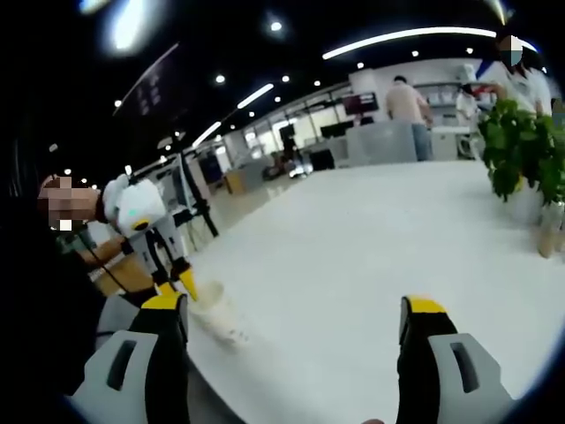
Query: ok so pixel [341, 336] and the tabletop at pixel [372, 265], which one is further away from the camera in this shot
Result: tabletop at pixel [372, 265]
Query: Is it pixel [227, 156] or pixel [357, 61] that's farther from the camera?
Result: pixel [227, 156]
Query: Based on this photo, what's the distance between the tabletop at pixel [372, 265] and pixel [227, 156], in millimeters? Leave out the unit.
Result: 6031
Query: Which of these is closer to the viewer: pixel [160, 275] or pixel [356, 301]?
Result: pixel [160, 275]
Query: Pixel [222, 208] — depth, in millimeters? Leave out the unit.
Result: 4676
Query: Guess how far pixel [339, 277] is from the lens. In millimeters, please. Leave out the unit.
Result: 353
